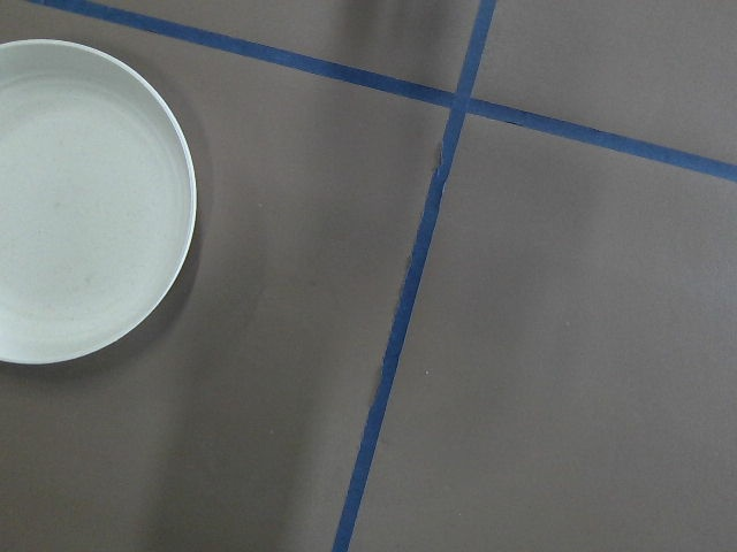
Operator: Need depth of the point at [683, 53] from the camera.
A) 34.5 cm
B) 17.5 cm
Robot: A) 34.5 cm
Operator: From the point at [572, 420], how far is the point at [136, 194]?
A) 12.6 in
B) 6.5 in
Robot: A) 12.6 in
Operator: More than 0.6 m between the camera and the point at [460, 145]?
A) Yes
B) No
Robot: B) No
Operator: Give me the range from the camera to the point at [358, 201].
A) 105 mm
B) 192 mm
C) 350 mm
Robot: C) 350 mm
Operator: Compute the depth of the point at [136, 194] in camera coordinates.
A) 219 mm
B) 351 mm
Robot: B) 351 mm
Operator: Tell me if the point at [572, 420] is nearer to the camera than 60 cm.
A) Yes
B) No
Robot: A) Yes
